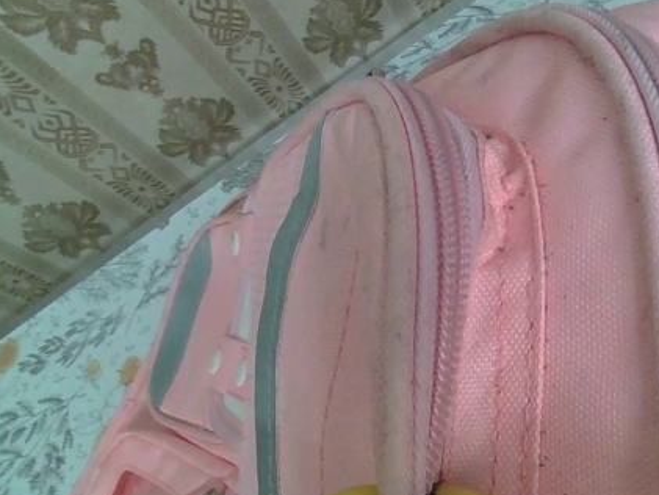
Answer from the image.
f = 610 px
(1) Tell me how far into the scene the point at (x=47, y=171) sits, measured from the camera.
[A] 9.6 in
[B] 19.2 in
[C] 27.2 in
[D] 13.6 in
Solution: B
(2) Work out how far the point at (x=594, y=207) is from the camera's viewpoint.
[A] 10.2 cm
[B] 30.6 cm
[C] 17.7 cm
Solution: A
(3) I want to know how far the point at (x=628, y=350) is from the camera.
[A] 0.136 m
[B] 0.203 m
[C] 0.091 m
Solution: C
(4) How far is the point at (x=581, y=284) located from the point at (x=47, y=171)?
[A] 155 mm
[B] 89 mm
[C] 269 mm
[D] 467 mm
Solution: D
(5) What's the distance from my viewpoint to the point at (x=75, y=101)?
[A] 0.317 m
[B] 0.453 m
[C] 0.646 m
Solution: B
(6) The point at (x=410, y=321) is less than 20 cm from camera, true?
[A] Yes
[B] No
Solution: A
